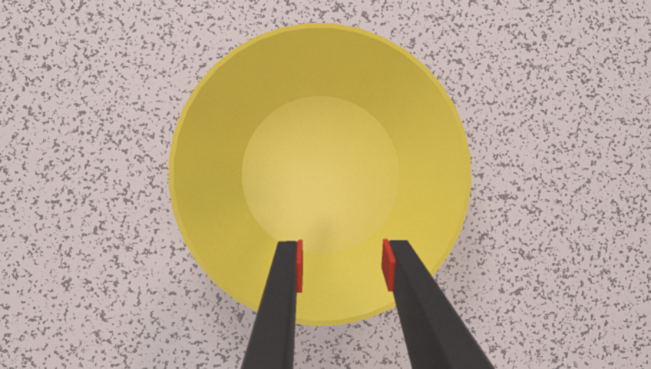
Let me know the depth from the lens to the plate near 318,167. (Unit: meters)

0.256 m from the camera.

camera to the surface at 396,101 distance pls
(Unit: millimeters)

The depth is 254 mm.

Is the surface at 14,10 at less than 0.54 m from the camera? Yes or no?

yes

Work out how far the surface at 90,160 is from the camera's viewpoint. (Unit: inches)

Somewhere near 9.8 in.

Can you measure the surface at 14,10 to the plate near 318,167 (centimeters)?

Close to 21.4 cm.

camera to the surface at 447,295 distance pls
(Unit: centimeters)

Estimated at 26.1 cm.

